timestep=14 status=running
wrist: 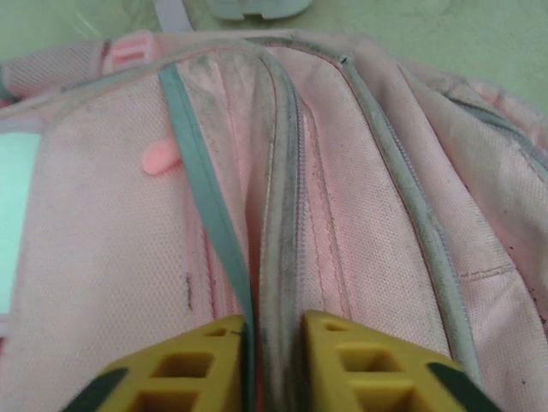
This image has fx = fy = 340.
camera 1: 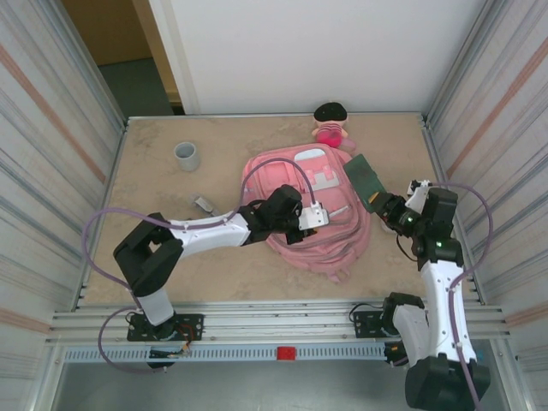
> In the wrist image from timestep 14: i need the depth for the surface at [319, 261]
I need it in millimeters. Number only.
109
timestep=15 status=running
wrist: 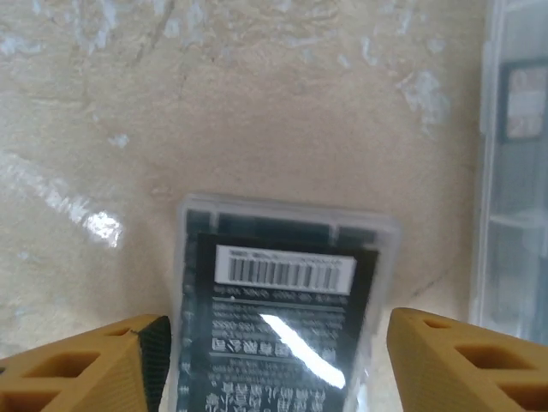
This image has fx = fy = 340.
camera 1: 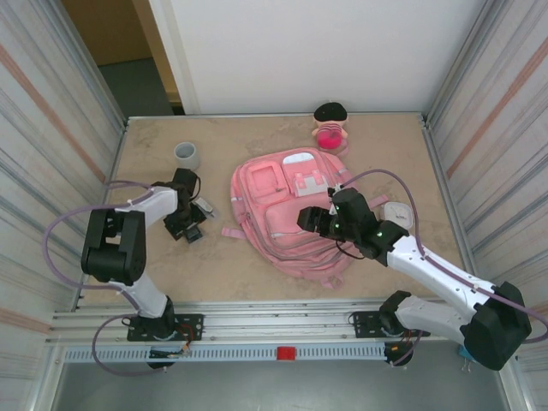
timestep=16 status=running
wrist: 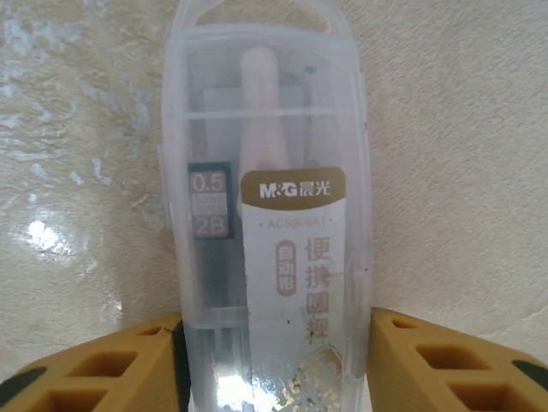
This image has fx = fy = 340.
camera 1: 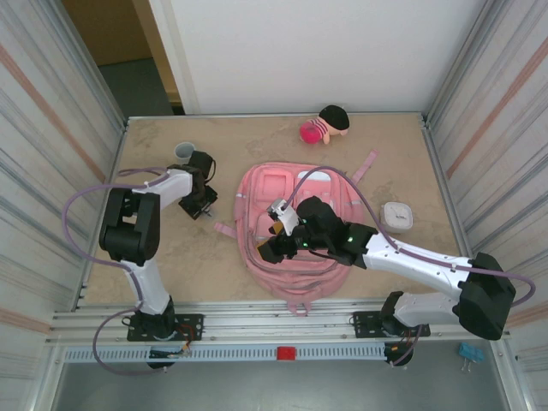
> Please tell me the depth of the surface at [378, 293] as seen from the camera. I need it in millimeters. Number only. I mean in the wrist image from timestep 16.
98
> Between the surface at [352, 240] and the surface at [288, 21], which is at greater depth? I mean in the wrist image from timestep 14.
surface at [288, 21]
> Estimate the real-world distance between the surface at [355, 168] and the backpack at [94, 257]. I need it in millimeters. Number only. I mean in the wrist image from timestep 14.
97
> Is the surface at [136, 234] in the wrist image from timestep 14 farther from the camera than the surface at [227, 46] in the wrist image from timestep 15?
Yes.
